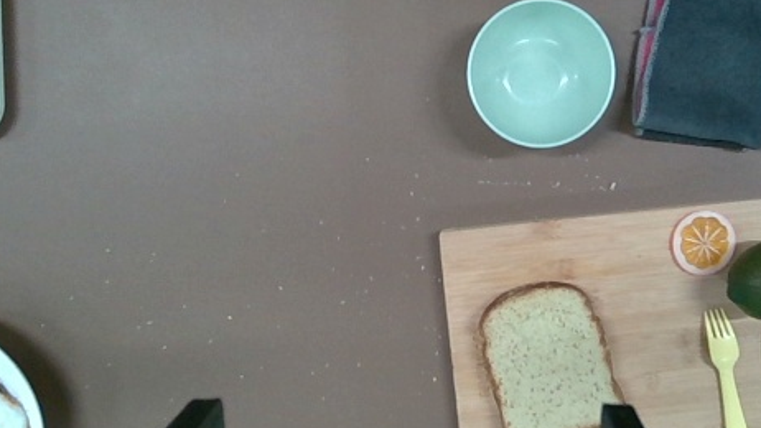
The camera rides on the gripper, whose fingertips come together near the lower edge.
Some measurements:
How far forward is the bread at pixel (552,382), measured from the fingertips along where the gripper points? No need to be exact.

38 centimetres

how much further forward from fingertips to the wooden cutting board at pixel (648,303)
No need to be exact.

40 centimetres

